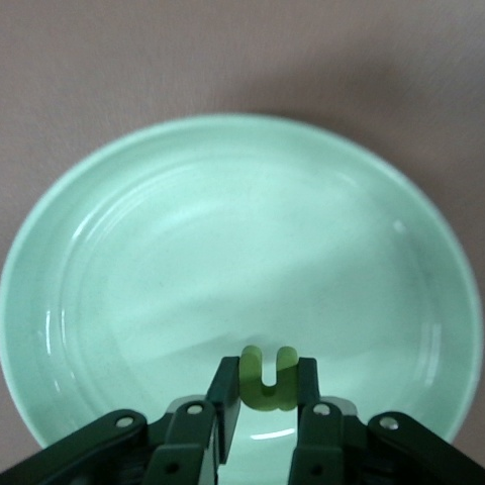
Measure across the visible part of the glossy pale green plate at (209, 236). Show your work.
Actual size ≈ 18.2 cm
Edge pixels: (1, 281), (471, 275)
Size in the image = √((471 − 1)² + (281 − 275)²) = 470 px
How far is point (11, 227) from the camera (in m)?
0.173
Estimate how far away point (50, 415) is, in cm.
17.6
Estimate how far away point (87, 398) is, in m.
0.188
